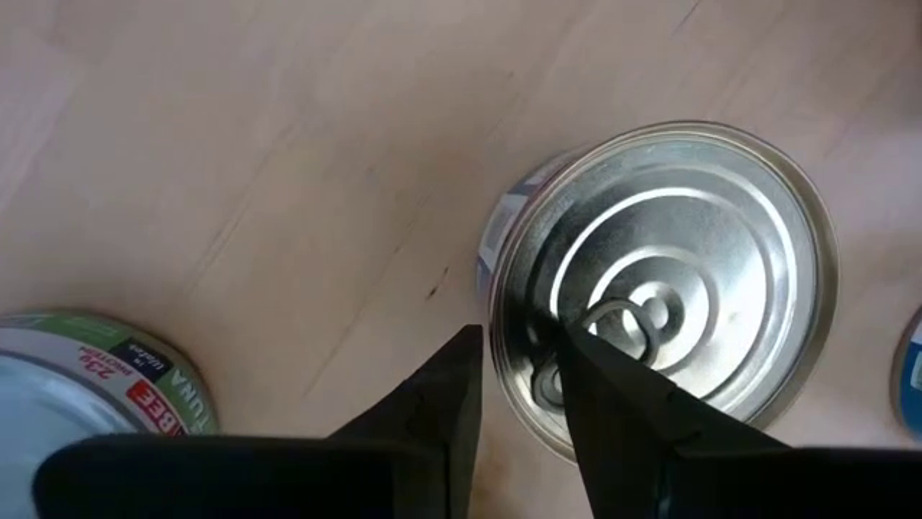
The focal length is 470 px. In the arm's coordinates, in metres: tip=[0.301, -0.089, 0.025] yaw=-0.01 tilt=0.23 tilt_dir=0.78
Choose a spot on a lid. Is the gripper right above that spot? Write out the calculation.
Lid: pixel (55, 413)
Spot straight below the gripper: (508, 345)
Error right in the image ≈ -0.098 m
Error up in the image ≈ -0.010 m
Image right, in the arm's axes = (cos(yaw), sin(yaw)) = (cos(-0.01), sin(-0.01)) = (1.000, -0.010)
Image up, in the arm's axes = (-sin(yaw), cos(yaw)) = (0.010, 1.000)
Move = error right * image right + error up * image up = -0.098 * (1.000, -0.010) + (-0.010) * (0.010, 1.000) = (-0.098, -0.009) m
Target = tip + move = (0.301, -0.089) + (-0.098, -0.009) = (0.203, -0.098) m
Distance to move = sqrt((-0.098)^2 + (-0.009)^2) = 0.098 m
Lined up (within 0.02 m)? 0.098 >= 0.02, so no
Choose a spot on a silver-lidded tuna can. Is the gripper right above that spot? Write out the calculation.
Silver-lidded tuna can: pixel (670, 218)
Spot straight below the gripper: (508, 345)
Error right in the image ≈ 0.032 m
Error up in the image ≈ 0.030 m
Image right, in the arm's axes = (cos(yaw), sin(yaw)) = (cos(-0.01), sin(-0.01)) = (1.000, -0.010)
Image up, in the arm's axes = (-sin(yaw), cos(yaw)) = (0.010, 1.000)
Move = error right * image right + error up * image up = 0.032 * (1.000, -0.010) + 0.030 * (0.010, 1.000) = (0.032, 0.030) m
Target = tip + move = (0.301, -0.089) + (0.032, 0.030) = (0.333, -0.059) m
Distance to move = sqrt(0.032^2 + 0.030^2) = 0.044 m
Lined up (within 0.02 m)? 0.044 >= 0.02, so no
